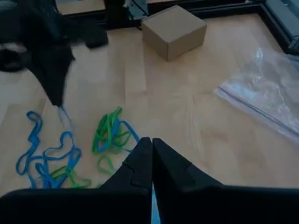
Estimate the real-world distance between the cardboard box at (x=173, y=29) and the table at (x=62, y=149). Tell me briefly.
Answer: Around 33.2 cm.
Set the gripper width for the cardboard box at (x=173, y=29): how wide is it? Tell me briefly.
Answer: 12.6 cm or so.
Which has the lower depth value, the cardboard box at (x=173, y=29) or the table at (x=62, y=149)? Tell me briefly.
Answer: The table is in front.
